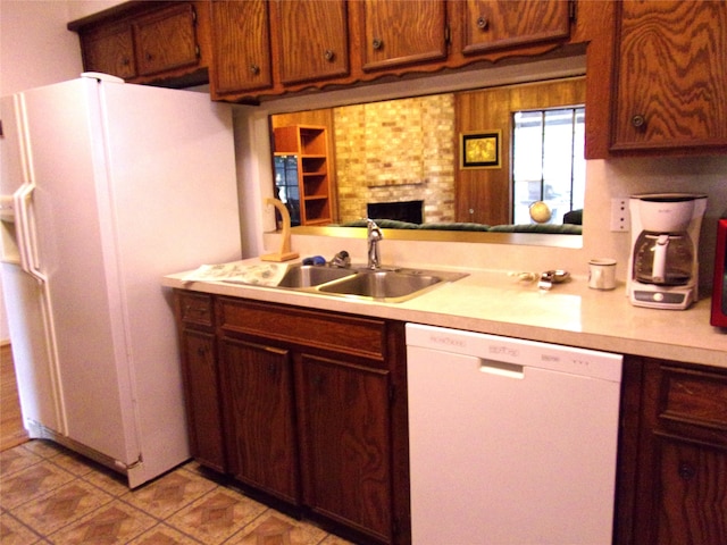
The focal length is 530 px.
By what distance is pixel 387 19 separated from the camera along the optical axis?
187cm

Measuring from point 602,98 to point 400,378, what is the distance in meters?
1.01

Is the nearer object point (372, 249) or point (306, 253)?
point (372, 249)

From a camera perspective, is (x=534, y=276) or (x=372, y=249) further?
(x=372, y=249)

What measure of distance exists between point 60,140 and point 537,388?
207cm

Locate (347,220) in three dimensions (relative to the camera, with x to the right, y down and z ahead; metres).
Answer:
(-0.17, -0.54, 5.47)

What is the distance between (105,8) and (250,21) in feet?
4.17

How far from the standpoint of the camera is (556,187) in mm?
5535

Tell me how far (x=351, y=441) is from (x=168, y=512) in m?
0.92

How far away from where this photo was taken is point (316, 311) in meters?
1.82

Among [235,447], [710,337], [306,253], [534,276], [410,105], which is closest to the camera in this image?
[710,337]

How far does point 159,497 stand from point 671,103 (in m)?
2.37

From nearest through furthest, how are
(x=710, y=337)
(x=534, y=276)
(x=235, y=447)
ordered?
(x=710, y=337) → (x=534, y=276) → (x=235, y=447)

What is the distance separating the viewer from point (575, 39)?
5.05ft

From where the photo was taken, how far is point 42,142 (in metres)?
2.27

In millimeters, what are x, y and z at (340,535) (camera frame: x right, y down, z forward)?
(-88, 989, 1985)

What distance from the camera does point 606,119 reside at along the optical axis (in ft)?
4.90

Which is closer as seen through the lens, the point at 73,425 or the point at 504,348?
the point at 504,348

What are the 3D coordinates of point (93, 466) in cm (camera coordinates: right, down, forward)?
(-131, 94, 256)

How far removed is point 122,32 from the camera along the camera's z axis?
2.88 meters

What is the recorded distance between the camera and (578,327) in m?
1.34

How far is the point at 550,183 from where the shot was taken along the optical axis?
18.7ft

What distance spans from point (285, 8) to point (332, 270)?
3.57ft
